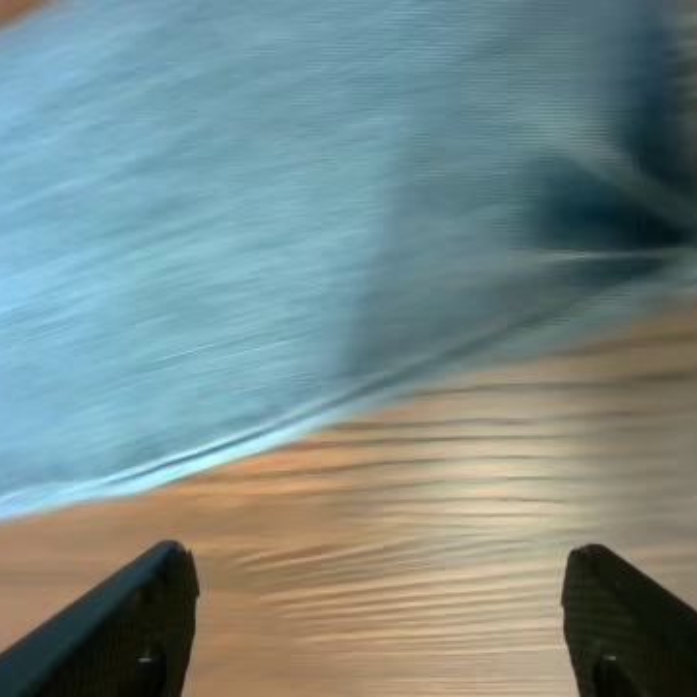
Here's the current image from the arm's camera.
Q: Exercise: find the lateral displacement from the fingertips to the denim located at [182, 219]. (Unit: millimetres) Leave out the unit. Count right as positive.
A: -48
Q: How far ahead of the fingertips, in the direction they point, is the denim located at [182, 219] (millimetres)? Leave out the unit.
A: 81
